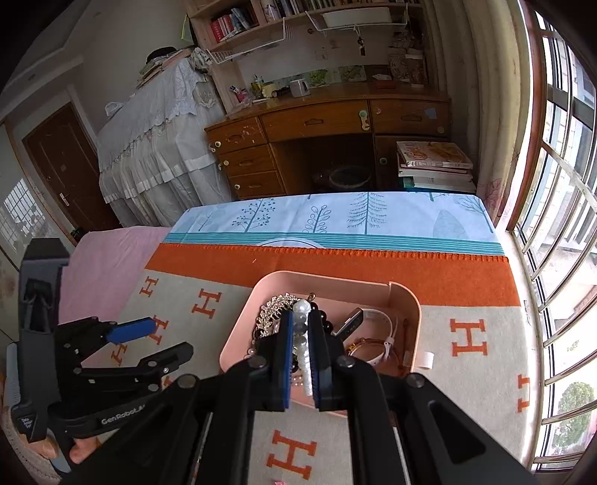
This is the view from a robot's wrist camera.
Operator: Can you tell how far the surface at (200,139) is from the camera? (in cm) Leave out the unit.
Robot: 110.4
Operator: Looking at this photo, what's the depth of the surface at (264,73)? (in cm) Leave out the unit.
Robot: 110.8
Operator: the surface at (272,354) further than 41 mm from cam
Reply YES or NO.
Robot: YES
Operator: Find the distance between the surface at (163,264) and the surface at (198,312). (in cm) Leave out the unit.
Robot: 17.8
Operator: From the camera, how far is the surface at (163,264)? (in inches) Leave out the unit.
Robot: 16.1
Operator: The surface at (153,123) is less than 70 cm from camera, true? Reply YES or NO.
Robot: NO
